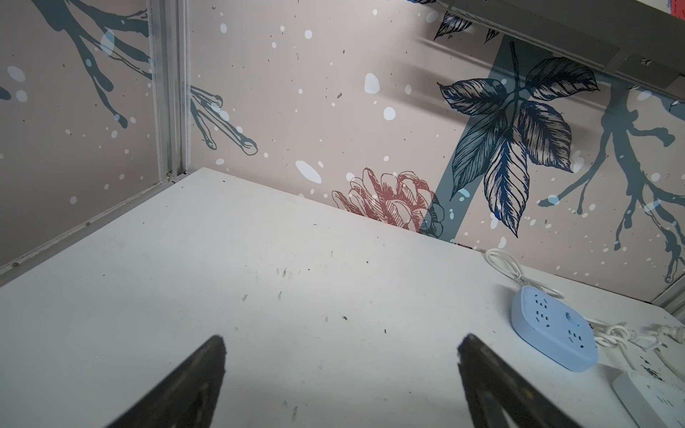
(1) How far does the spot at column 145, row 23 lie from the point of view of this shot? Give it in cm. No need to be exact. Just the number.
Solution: 38
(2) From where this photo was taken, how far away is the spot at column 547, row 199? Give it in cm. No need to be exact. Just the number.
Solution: 53
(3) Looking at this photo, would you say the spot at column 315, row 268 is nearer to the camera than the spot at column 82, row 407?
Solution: No.
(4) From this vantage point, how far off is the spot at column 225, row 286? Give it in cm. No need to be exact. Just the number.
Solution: 29
